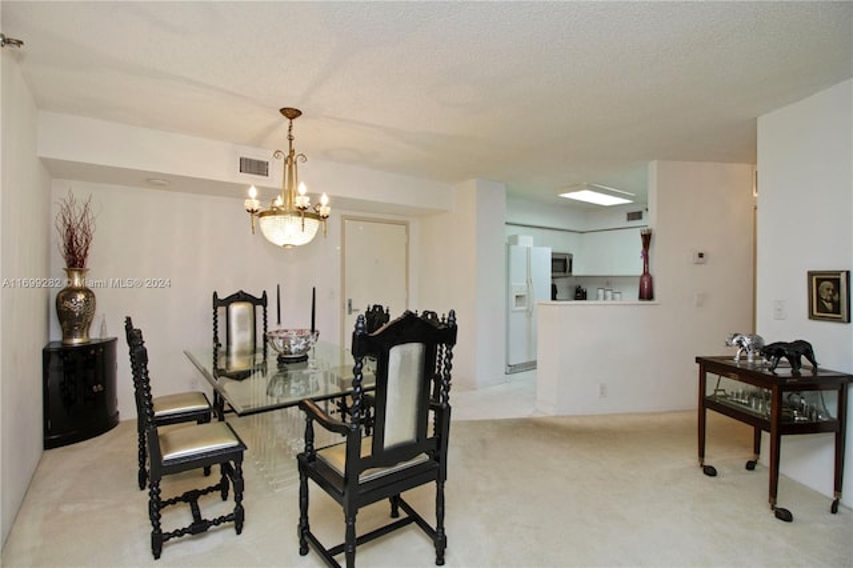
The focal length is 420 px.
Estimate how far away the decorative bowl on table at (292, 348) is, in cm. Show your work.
Edge pixels: (267, 339), (318, 339)
Real size ≈ 36.8 cm
Apparent size = 318 − 267 = 51 px
Depth = focal length × real size / apparent size = 420 × 36.8 / 51 = 303.1 cm
